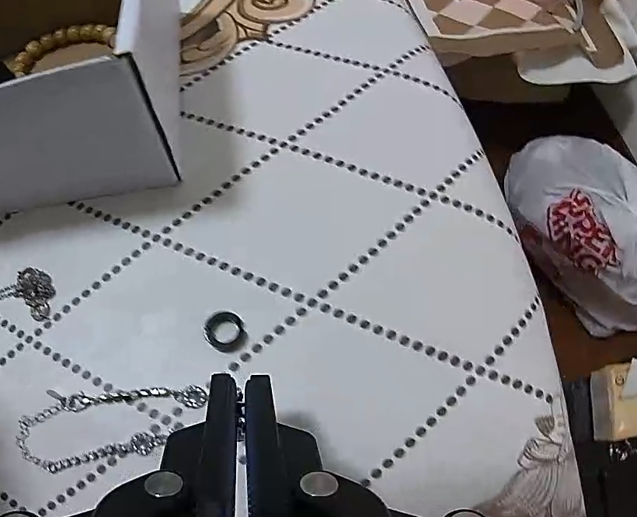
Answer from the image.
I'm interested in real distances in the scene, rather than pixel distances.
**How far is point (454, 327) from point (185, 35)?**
roughly 188 mm

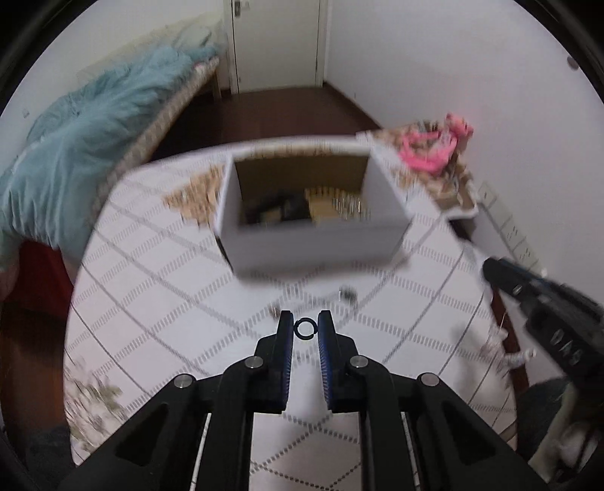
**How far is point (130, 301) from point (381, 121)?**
roughly 1521 mm

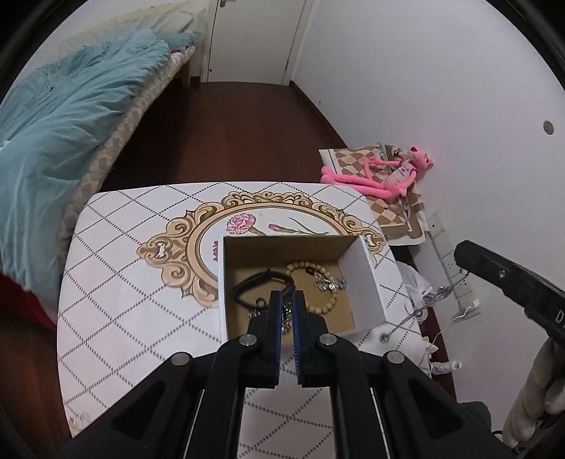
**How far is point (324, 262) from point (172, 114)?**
roughly 1569 mm

